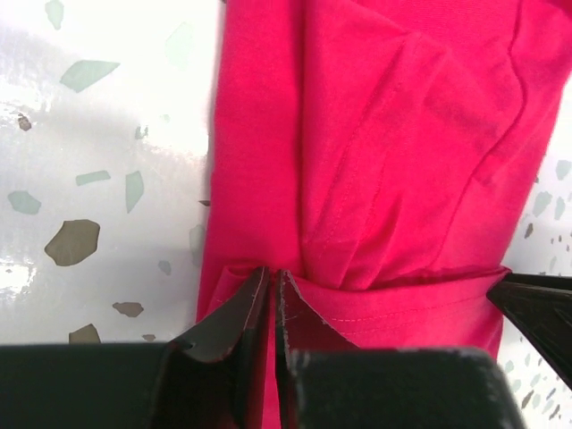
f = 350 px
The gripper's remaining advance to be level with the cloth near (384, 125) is 52mm.
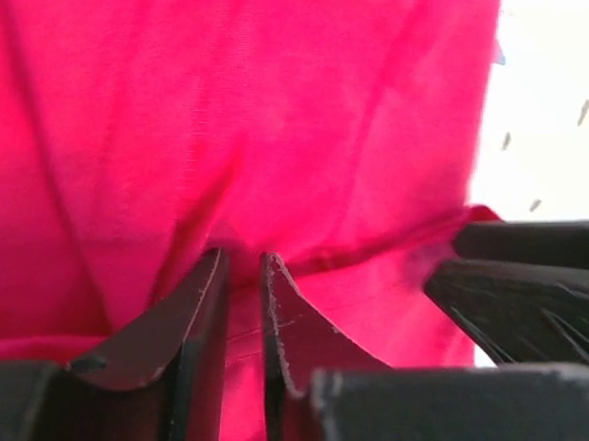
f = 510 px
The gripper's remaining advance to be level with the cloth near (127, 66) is 23mm.
